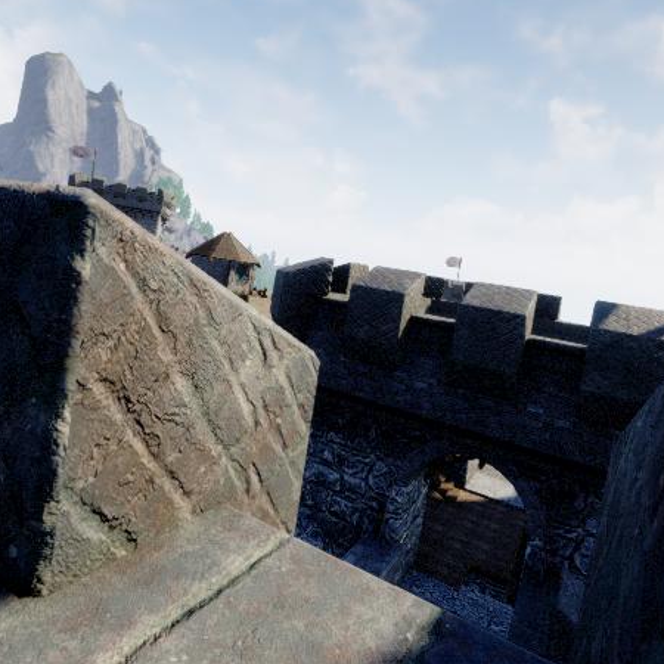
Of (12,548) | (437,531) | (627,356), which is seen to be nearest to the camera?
(12,548)

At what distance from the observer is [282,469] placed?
6.86 ft

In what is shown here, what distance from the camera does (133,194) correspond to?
2359 inches

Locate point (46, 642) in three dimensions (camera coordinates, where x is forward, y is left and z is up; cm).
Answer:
(111, 62, -67)

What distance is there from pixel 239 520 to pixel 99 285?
0.95 metres

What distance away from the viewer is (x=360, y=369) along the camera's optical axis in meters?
11.5

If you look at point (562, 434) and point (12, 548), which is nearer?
point (12, 548)

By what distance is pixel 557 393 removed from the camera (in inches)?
371

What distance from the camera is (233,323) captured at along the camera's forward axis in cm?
161

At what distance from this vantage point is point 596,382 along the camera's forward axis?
28.2 ft

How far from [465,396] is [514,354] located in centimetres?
157

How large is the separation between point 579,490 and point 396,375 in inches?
173

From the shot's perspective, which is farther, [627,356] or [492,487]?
[492,487]

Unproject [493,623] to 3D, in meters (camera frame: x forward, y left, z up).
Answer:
(11.89, -3.90, -6.94)

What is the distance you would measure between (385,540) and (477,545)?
491 cm

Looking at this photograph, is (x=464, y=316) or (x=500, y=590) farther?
(x=500, y=590)

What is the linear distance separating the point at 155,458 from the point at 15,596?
419 mm

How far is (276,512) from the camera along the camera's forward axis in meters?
2.12

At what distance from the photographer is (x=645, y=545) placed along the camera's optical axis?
802 millimetres

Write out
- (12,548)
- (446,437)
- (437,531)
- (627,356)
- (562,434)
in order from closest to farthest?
(12,548) < (627,356) < (562,434) < (446,437) < (437,531)

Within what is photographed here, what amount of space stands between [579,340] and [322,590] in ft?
62.8

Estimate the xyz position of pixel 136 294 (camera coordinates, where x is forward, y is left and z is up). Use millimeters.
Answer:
(1246, 507, 102)

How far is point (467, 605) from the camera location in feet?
40.6
